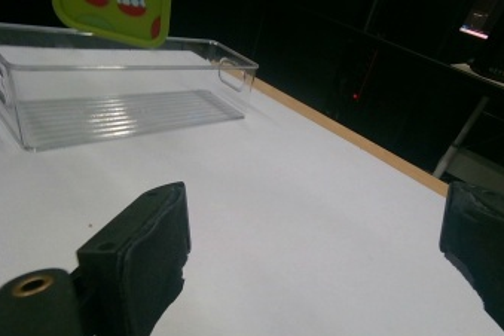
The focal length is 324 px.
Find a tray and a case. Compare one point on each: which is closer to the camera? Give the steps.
Tray: at (121, 112), depth ~ 32.6 cm
Case: at (115, 15), depth ~ 23.2 cm
Depths: 23.2 < 32.6
Answer: case
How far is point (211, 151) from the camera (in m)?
0.353
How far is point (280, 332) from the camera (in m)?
0.201
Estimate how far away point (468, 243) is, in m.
0.082
